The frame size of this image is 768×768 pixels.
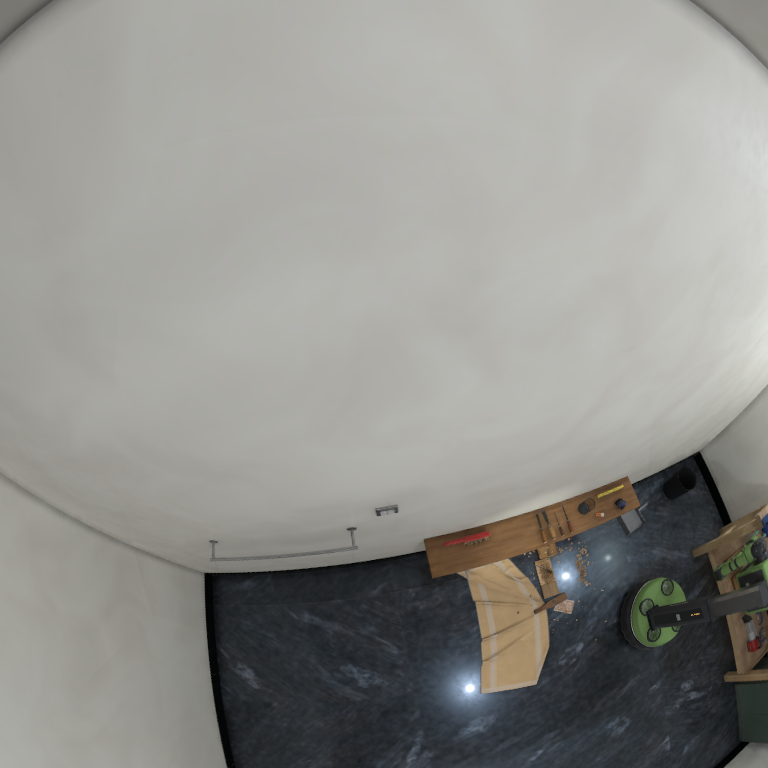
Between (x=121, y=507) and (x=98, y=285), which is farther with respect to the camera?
(x=121, y=507)

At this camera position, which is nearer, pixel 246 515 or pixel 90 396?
pixel 90 396

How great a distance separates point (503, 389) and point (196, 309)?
62.5 cm

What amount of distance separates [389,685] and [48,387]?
2.424 metres

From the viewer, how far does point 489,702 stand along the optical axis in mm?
1498

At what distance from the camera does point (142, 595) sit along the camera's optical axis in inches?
51.75

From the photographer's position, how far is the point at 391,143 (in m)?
0.314

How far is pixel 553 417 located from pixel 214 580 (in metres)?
2.593

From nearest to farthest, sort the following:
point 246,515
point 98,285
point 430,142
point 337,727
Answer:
point 430,142 → point 98,285 → point 246,515 → point 337,727

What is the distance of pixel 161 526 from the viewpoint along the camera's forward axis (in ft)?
3.742

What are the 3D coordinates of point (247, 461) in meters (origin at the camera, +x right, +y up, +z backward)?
(-0.341, -0.194, -0.794)

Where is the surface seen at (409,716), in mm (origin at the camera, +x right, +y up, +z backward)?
(167, -2184, -1488)

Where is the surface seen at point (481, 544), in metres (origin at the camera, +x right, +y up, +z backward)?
(0.563, -0.927, -1.775)

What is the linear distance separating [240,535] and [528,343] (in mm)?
1352

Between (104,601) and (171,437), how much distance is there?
132.3 centimetres

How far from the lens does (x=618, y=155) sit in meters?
0.328

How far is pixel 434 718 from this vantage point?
1.465 meters

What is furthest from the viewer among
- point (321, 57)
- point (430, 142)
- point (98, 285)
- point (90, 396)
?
point (90, 396)

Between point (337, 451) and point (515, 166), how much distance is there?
2.303 feet

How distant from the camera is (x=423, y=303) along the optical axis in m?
0.508

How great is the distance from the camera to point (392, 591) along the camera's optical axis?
2077 millimetres

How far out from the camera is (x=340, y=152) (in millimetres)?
314
